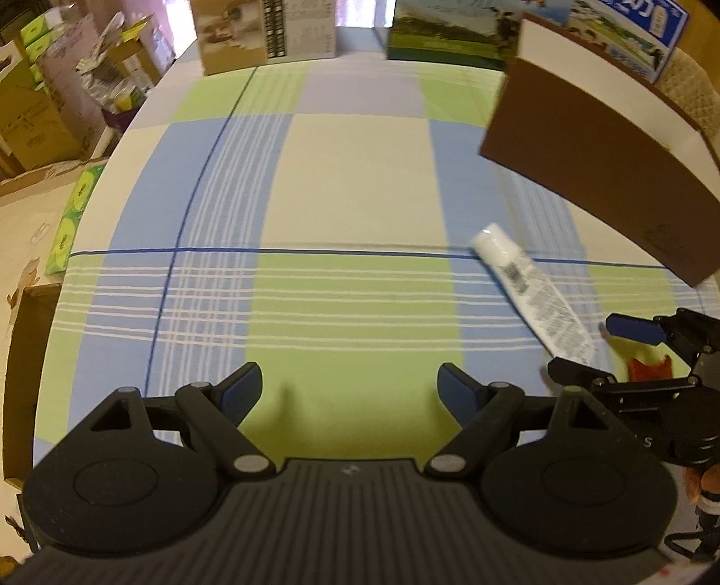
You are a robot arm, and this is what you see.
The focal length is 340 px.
depth check: the spot at 191,339 beyond the spot at 485,22? Answer: no
Estimate depth: the spot at 208,417. Answer in metres. Answer: 0.08m
Estimate how far from the lens the spot at 389,218 is. Answer in metres. Answer: 0.27m
Please identify which of the spot at 426,163 and the spot at 384,312 is nearest the camera. Answer: the spot at 384,312
